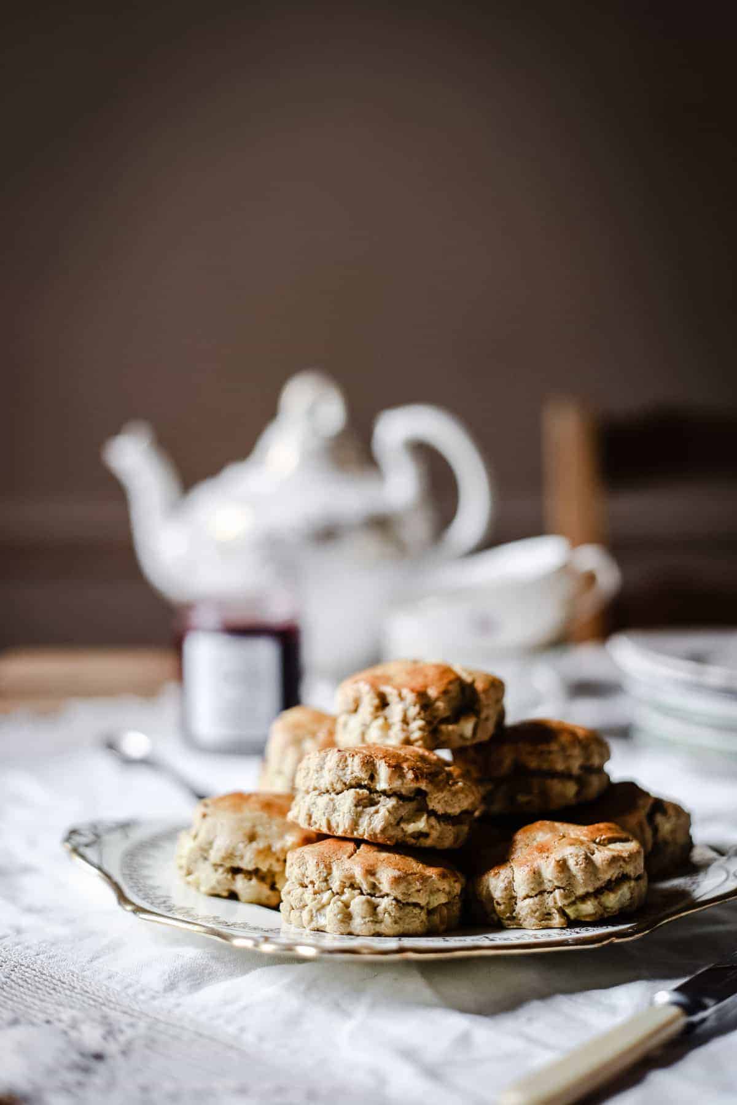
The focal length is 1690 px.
estimated width of the white ceramic teapot at 308,514:
21.9 cm
the scone at 384,795 estimated length:
6.3 cm
the glass jam jar at 236,670 breadth:
6.2 cm
the stack of scones at 433,814 size along longest axis:
17.4 cm
the glass jam jar at 236,670-the scone at 384,795 closer to camera:
the scone
